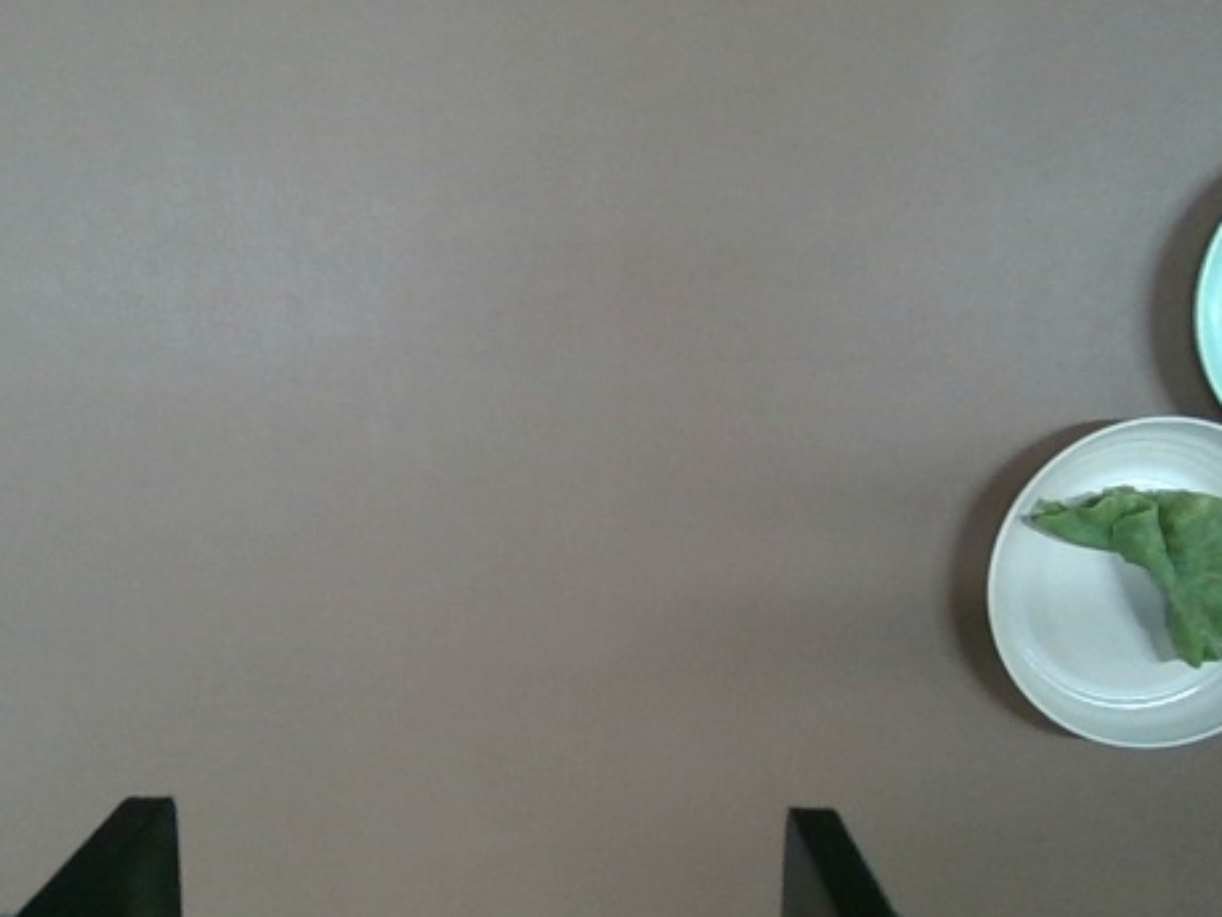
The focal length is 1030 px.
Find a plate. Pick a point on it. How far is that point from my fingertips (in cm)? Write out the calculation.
Where the fingertips would meet: at (483, 858), depth ~ 16.4 cm
Plate: at (1074, 615), depth ~ 62.0 cm
Ahead = object depth - fingertip depth = 62.0 - 16.4 = 45.6 cm
Right of the fingertips ~ 32.9 cm
Down from the fingertips ~ 2.7 cm
Distance = sqrt(ahead**2 + right**2 + down**2) = sqrt(45.6**2 + 32.9**2 + 2.7**2) = 56.3 cm
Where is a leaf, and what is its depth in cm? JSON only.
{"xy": [1196, 548], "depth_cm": 60.2}
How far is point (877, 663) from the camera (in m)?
0.633
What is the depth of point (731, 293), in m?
0.610
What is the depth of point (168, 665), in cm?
63.9
